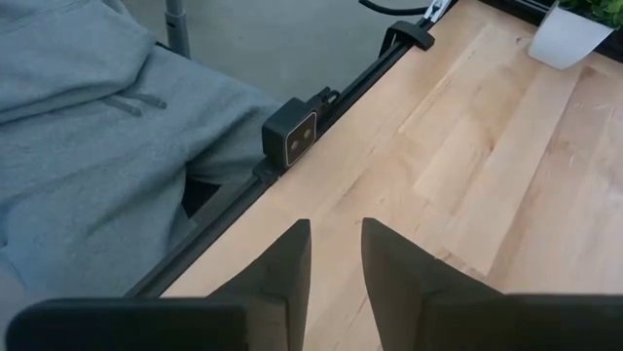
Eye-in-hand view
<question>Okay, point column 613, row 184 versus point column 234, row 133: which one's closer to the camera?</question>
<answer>point column 613, row 184</answer>
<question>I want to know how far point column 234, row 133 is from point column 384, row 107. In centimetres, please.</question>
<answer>30.4</answer>
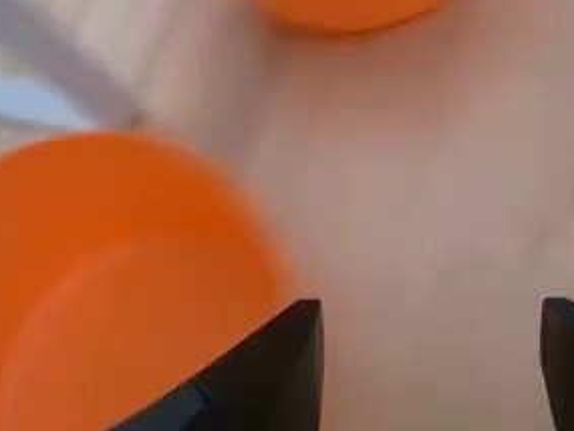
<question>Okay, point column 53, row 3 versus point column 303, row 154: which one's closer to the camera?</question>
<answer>point column 303, row 154</answer>
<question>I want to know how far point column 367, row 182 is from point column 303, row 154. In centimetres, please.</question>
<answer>2.3</answer>
